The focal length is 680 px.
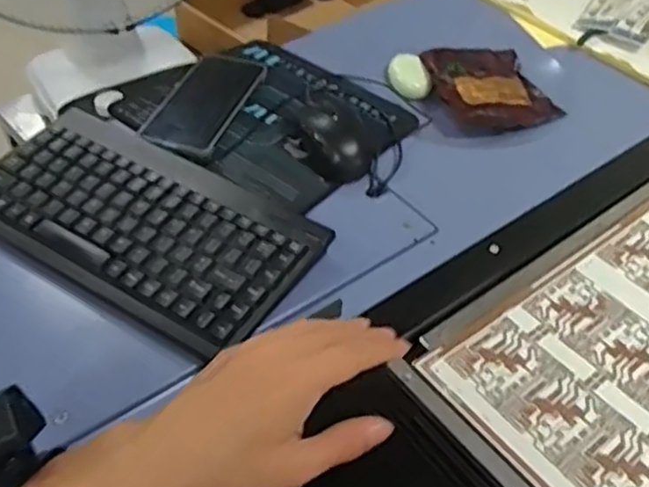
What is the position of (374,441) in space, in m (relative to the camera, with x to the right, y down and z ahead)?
(0.028, 0.110, 0.380)

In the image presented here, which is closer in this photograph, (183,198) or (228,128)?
(183,198)

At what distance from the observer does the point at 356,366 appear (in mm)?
384

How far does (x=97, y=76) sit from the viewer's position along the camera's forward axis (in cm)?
111.5

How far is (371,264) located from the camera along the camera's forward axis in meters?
0.558

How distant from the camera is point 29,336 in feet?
1.584

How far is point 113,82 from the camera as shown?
1.122m

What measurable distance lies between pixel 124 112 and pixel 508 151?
1.288ft

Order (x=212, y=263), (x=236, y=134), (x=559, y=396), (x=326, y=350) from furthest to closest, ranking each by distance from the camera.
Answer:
1. (x=236, y=134)
2. (x=212, y=263)
3. (x=559, y=396)
4. (x=326, y=350)

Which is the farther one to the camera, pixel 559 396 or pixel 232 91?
pixel 232 91

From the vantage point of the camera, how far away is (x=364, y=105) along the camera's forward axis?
71.4 centimetres

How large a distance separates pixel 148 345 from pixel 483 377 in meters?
0.236

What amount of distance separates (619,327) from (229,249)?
0.306 meters

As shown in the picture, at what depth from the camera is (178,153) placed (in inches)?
25.20

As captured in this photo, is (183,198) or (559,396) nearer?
(559,396)

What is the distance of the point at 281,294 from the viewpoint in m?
0.512

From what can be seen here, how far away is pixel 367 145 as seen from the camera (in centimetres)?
63.8

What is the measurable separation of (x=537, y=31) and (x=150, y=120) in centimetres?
47.6

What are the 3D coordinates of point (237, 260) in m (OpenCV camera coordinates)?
(-0.066, 0.013, 0.524)

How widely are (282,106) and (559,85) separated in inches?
12.67

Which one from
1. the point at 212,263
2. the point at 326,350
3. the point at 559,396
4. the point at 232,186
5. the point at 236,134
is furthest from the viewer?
the point at 236,134

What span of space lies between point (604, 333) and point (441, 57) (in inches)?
16.38

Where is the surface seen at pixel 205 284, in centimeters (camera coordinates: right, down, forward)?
(-8.8, 3.0, 51.0)
